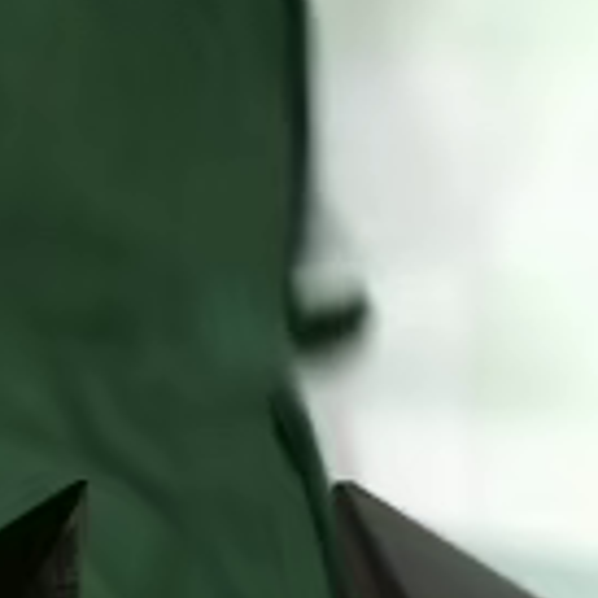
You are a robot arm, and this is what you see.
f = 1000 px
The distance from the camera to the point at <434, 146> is 8 inches.
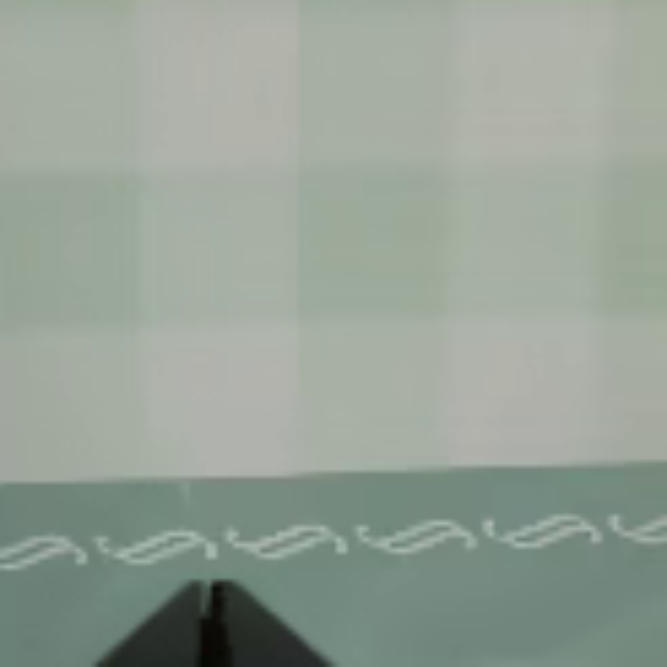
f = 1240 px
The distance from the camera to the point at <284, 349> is 14 inches.
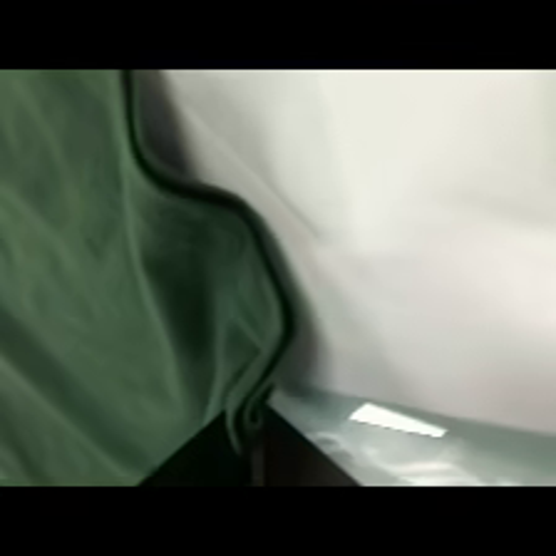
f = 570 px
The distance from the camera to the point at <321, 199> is 5 inches.
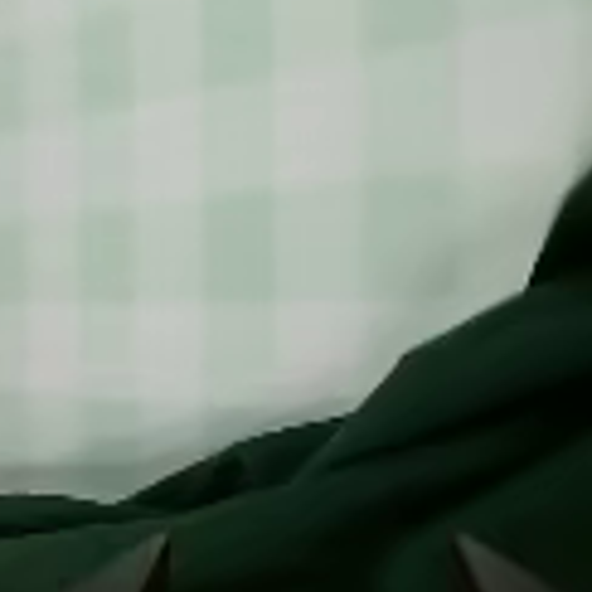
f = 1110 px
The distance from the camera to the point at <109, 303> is 19 inches.
